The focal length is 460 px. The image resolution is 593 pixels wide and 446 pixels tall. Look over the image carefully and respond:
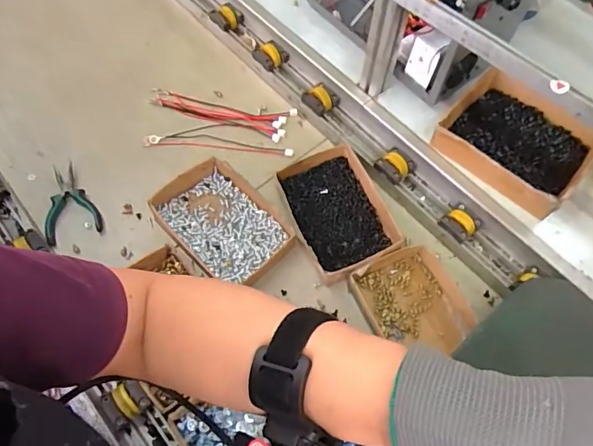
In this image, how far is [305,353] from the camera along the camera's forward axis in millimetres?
241

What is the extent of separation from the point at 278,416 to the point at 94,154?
29.67 inches

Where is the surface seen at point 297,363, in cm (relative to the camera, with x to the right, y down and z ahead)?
(0.1, 7.3, 23.9)

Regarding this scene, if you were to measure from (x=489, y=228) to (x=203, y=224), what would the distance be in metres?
0.48

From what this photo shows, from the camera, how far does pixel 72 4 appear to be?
41.02 inches

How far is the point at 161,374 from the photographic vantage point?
300 millimetres

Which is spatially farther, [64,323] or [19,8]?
[19,8]

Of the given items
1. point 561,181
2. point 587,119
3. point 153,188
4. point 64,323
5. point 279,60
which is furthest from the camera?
point 279,60

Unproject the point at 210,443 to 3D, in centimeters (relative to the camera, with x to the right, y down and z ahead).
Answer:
(-11.5, 29.6, 61.8)

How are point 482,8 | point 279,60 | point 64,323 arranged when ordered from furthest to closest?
1. point 279,60
2. point 482,8
3. point 64,323

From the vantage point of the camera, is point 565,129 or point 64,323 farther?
point 565,129

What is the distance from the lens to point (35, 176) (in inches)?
33.16

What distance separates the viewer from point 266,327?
10.27 inches

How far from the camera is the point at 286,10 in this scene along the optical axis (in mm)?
937

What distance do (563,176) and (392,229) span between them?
0.28 m

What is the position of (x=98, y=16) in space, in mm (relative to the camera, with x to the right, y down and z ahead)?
(-445, -464, 1033)

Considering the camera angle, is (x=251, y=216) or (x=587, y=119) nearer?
(x=587, y=119)

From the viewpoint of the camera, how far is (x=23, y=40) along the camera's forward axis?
3.256 feet

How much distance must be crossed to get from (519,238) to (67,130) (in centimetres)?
83.0

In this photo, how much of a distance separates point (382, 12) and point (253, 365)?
0.60 metres

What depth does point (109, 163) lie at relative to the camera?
33.58 inches

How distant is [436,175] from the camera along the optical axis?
0.80 meters

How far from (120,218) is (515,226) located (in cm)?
66.1
